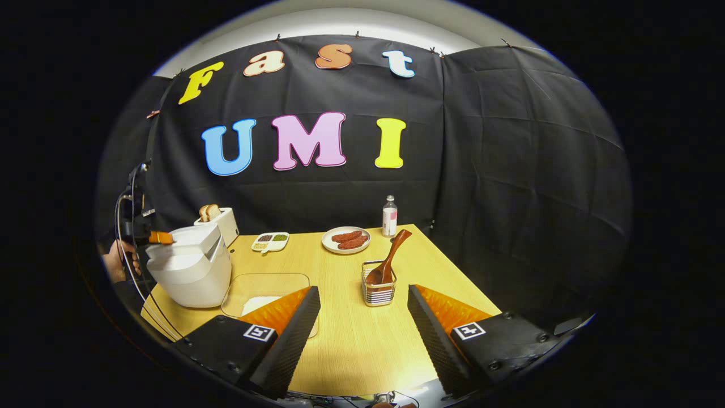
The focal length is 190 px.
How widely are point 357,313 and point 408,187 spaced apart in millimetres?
814

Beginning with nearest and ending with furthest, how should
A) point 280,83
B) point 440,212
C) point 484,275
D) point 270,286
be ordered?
point 270,286 < point 280,83 < point 484,275 < point 440,212

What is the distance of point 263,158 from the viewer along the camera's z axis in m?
0.747

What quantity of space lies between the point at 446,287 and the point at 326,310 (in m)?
0.348

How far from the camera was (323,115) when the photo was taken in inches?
29.82

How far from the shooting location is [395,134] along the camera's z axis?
0.894 m

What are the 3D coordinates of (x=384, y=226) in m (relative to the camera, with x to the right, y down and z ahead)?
(0.090, 0.090, 0.780)

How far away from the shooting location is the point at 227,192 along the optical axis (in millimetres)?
743

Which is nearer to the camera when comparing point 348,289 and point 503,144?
point 348,289

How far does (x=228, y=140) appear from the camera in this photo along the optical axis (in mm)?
655

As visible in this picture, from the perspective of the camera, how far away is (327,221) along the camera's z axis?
3.096 feet

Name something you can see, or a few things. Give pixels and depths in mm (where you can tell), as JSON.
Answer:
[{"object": "small bottle", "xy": [389, 216], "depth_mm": 752}, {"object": "wooden table", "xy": [351, 340], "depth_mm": 298}, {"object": "brown wooden spoon", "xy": [391, 255], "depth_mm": 444}, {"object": "wire chopstick holder", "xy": [378, 290]}, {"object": "white toaster", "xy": [218, 222]}]

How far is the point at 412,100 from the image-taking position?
0.854 meters

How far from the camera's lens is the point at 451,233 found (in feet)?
3.307

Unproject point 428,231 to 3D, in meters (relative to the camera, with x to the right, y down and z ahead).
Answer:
(0.442, 0.175, 1.170)

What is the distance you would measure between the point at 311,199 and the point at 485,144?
96.4 centimetres

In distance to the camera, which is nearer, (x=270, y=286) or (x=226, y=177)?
(x=270, y=286)

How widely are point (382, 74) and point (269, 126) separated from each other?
2.285 ft
